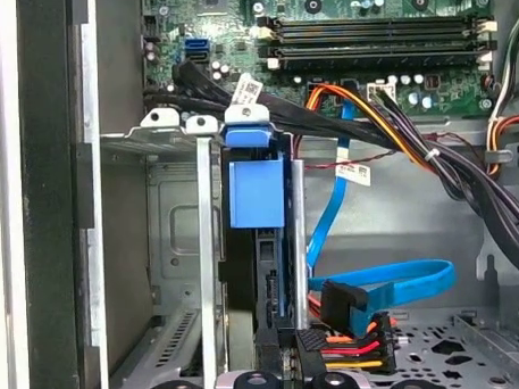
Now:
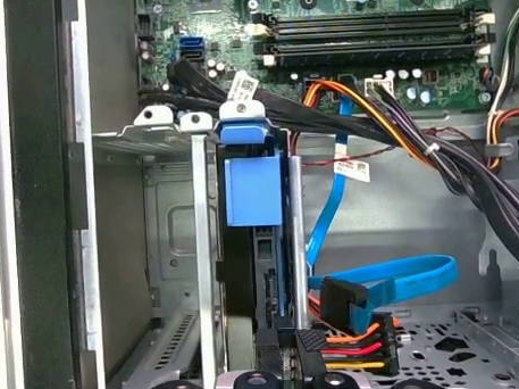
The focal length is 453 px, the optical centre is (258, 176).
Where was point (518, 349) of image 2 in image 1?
[514, 354]
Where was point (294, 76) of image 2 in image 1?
[297, 80]
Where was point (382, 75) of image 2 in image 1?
[384, 80]
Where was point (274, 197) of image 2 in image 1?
[276, 200]
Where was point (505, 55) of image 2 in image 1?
[507, 62]
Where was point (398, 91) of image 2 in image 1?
[399, 96]
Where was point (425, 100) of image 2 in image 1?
[426, 106]
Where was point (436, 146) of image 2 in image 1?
[437, 151]
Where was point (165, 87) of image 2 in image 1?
[169, 87]
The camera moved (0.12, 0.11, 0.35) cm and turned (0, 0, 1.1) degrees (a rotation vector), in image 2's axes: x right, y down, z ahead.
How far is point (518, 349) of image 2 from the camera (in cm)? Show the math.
Same point in image 1: (514, 354)
Lens distortion: small
With the camera's turn undone = (514, 354) rotated by (0, 0, -1.1) degrees = (517, 349)
Shift in x = 517 − 518 = -1 px, too small to triangulate
Depth by eye ≈ 26.7 cm
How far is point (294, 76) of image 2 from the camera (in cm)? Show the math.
Same point in image 1: (297, 80)
Lens distortion: small
With the camera's turn undone = (297, 80) rotated by (0, 0, -1.1) degrees = (295, 79)
Shift in y = 79 − 76 = 3 px, too small to triangulate
Depth by eye ≈ 30.2 cm
